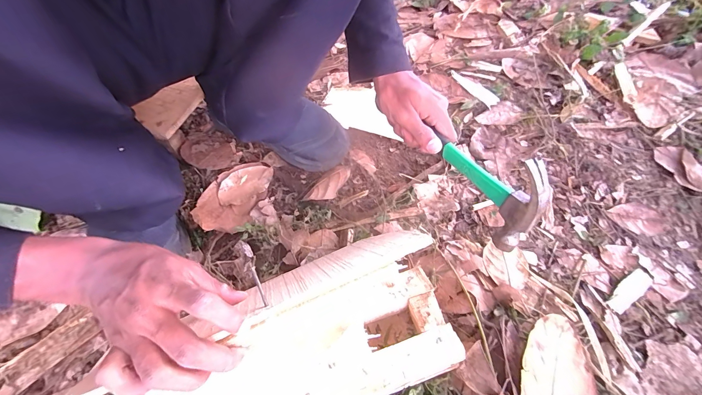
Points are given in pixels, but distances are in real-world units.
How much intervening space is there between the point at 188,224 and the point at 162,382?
9.82 inches

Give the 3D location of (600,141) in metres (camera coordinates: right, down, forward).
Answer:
(0.357, -0.080, 0.441)

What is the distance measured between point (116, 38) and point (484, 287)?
1.465 ft

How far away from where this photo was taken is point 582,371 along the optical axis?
0.937 feet

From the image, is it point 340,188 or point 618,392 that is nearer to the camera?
point 618,392

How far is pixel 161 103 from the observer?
1.595ft

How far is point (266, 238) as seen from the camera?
0.39 metres

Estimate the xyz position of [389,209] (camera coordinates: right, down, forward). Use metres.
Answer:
(0.051, 0.017, 0.409)

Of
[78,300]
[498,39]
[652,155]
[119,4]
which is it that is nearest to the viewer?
[78,300]

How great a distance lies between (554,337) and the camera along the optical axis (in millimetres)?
291

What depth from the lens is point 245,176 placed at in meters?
0.45

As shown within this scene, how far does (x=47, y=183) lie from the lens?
195 millimetres

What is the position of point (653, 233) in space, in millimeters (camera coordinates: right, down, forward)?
(365, 43, 372)

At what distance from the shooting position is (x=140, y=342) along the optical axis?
22.0 centimetres

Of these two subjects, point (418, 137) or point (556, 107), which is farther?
point (556, 107)

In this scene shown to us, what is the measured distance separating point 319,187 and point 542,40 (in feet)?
1.70

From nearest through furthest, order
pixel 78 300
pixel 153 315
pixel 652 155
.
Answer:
pixel 153 315, pixel 78 300, pixel 652 155

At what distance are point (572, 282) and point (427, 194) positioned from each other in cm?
18.9

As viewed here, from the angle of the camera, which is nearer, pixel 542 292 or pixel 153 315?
pixel 153 315

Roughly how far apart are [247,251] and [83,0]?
27.5 centimetres

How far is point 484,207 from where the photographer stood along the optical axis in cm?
40.8

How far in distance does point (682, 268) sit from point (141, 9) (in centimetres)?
63.4

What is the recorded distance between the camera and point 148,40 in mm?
321
